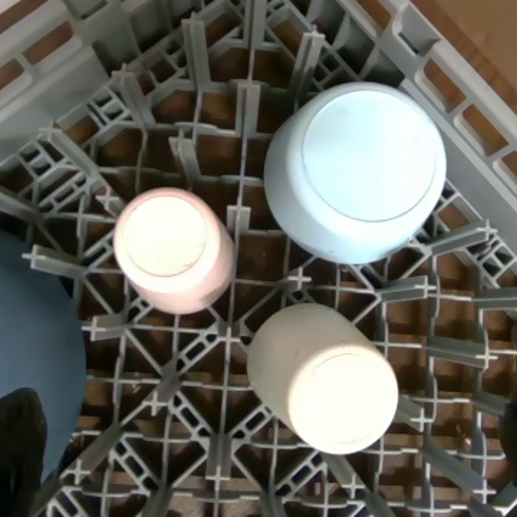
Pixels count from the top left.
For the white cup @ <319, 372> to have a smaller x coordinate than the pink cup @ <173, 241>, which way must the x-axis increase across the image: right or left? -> Left.
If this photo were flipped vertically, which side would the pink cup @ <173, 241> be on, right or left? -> Left.
